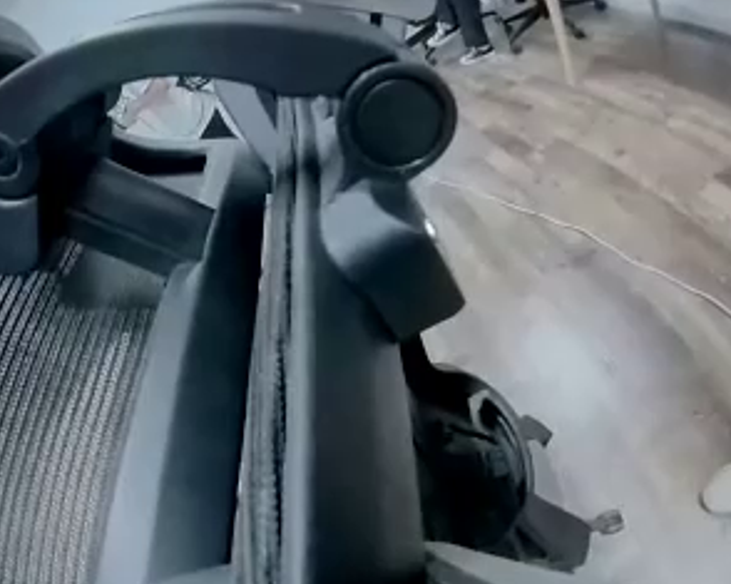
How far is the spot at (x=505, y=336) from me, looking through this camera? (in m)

1.135 metres

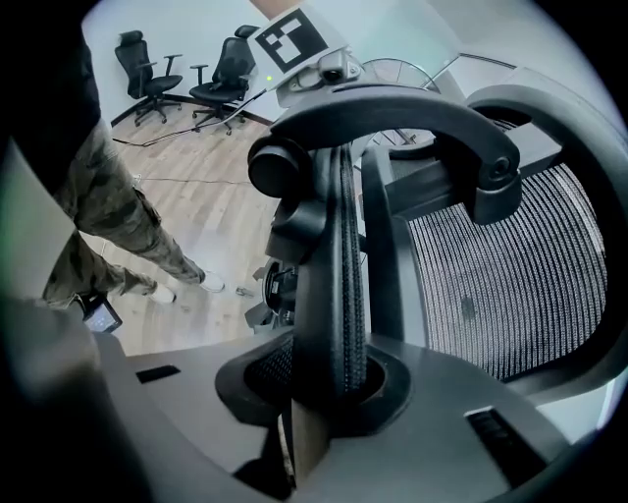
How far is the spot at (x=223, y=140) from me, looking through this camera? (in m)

1.215 metres

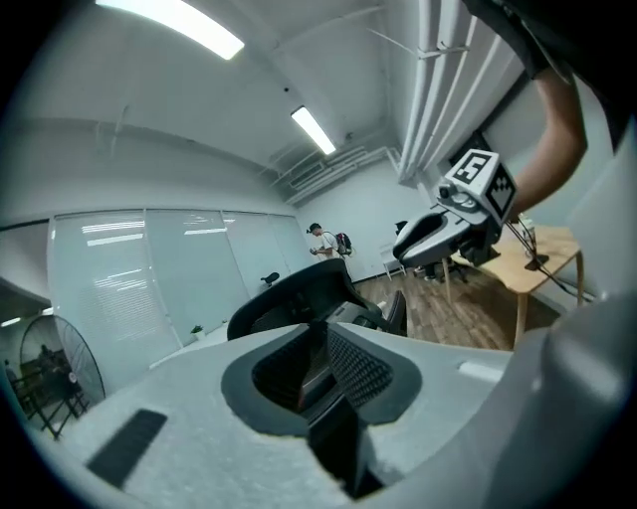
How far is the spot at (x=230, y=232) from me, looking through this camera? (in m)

2.108 metres

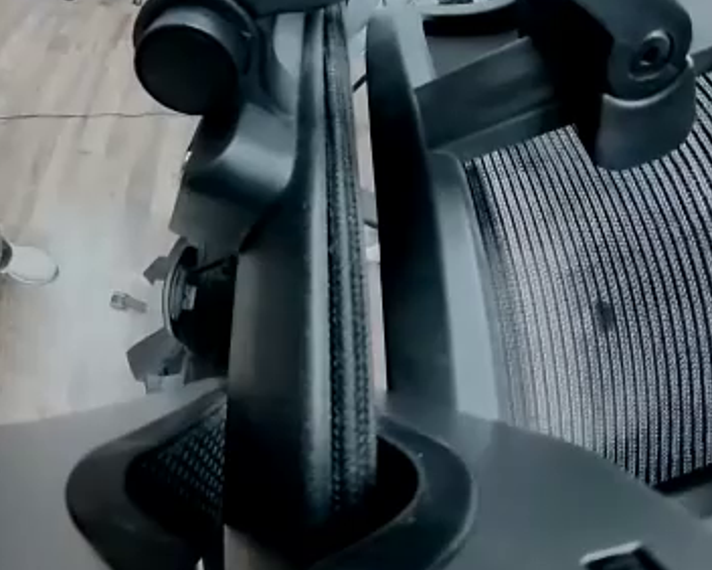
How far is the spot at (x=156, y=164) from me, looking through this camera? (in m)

0.896 metres

